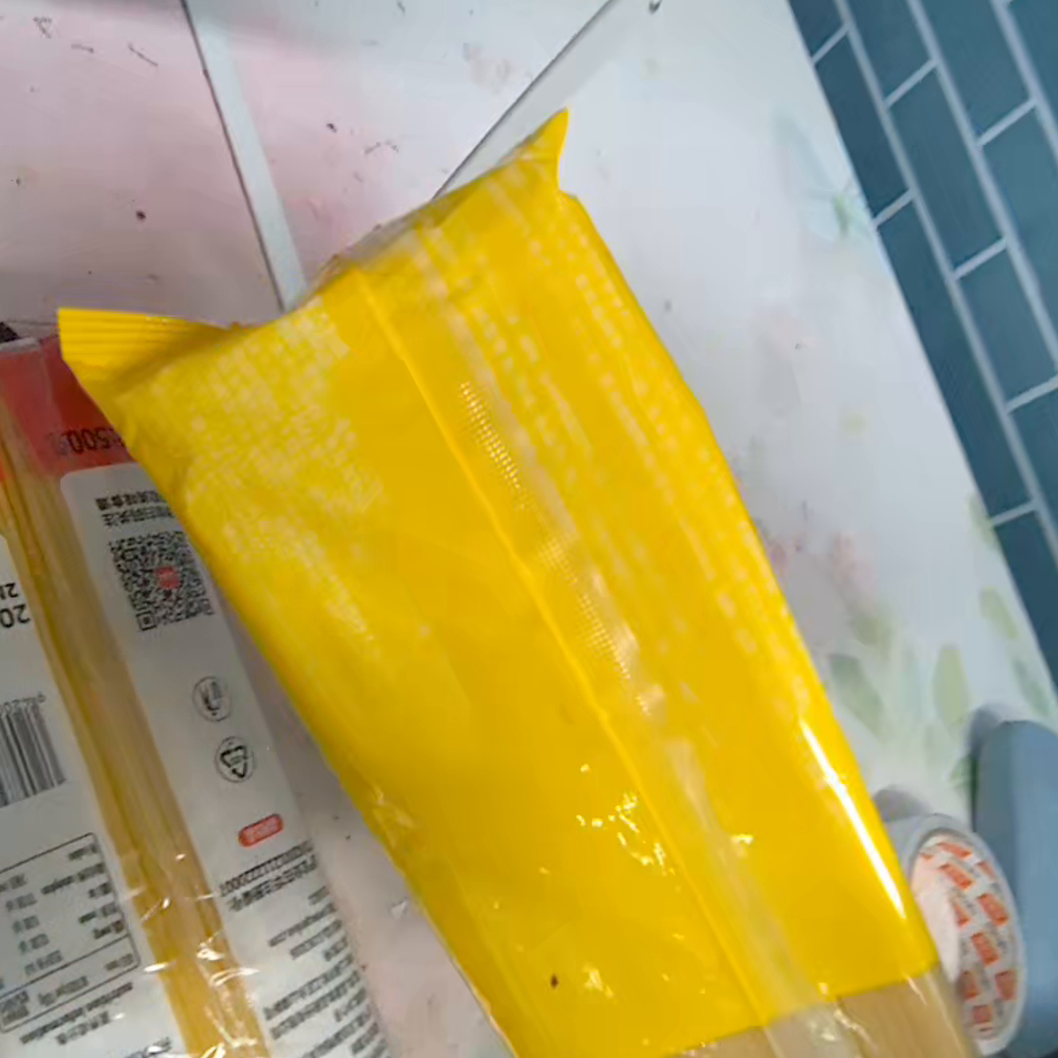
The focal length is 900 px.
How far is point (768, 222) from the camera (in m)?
0.505
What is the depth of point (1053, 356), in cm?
57.1
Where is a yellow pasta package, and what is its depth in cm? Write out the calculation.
Position in the image: (431, 459)
Edge pixels: (390, 852), (803, 647)
Size in pixels = √((803 - 390)² + (852 - 647)²) = 461 px
True size ≈ 7.2 cm
Distance = focal length × true size / size in pixels = 900 × 7.2 / 461 = 14.1 cm
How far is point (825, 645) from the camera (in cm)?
42.5
